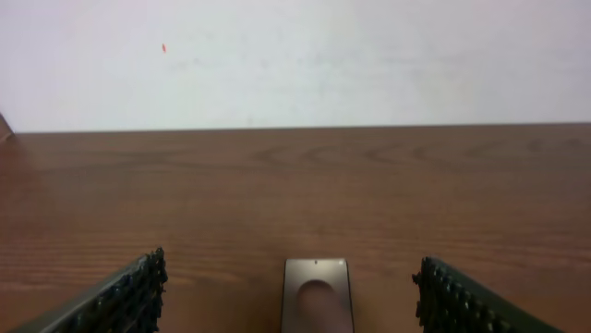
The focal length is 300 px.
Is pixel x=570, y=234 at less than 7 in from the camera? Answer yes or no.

no

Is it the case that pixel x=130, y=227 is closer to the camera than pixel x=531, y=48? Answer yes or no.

yes

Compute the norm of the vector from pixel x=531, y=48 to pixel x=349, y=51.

14 in

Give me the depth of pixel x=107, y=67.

21 in

